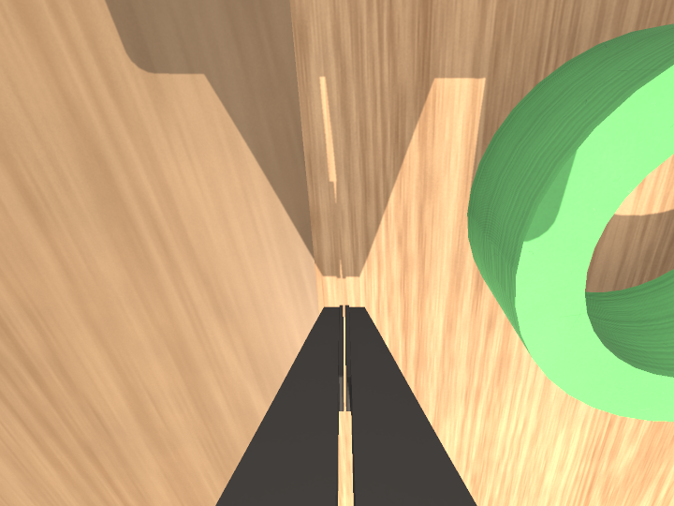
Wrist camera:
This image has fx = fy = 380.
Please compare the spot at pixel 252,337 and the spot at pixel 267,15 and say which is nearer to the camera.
the spot at pixel 267,15

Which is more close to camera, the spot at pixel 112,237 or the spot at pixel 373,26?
the spot at pixel 373,26

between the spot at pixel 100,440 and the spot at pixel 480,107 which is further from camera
the spot at pixel 100,440

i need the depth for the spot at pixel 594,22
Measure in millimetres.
about 116 millimetres

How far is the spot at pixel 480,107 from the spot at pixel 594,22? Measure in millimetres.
about 39 millimetres

